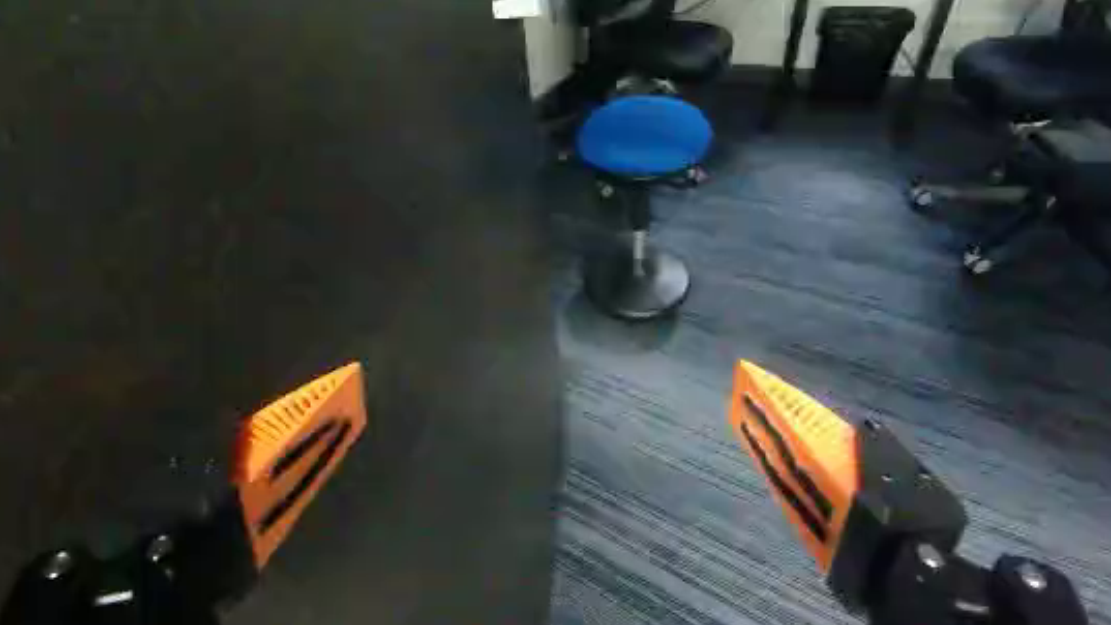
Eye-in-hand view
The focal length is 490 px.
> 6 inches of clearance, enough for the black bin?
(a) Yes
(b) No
(b) No
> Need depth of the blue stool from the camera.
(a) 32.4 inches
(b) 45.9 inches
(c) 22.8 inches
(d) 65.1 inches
(b) 45.9 inches
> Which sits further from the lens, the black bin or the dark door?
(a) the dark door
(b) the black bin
(b) the black bin
